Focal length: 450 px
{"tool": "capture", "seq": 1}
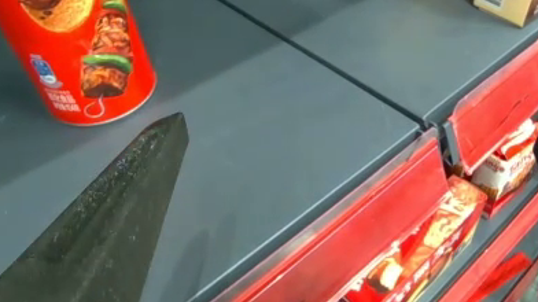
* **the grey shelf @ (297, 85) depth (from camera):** 28 cm
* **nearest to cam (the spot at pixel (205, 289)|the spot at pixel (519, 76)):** the spot at pixel (205, 289)
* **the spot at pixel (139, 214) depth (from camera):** 10 cm
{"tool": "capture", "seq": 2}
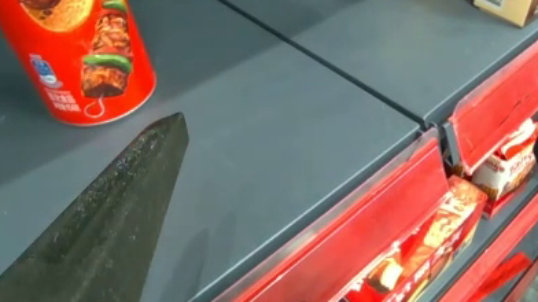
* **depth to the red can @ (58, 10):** 23 cm
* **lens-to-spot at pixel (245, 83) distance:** 29 cm
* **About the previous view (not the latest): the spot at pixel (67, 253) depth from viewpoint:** 9 cm
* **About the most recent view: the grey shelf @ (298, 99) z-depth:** 28 cm
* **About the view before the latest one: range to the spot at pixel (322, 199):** 22 cm
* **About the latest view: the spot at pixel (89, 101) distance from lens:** 27 cm
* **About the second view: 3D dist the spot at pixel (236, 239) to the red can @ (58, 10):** 14 cm
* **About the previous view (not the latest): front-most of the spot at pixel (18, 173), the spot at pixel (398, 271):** the spot at pixel (18, 173)
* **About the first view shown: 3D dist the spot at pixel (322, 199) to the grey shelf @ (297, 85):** 9 cm
